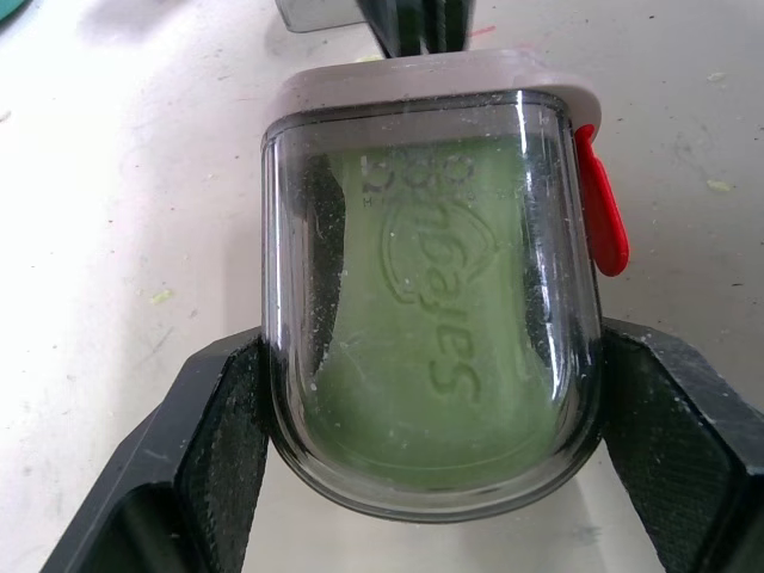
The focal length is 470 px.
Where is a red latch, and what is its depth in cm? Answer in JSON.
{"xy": [605, 221], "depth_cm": 9.0}
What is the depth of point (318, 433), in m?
0.081
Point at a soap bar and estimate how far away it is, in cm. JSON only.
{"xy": [419, 346], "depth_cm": 8.1}
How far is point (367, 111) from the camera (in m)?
0.089
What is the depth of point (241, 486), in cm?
7.8
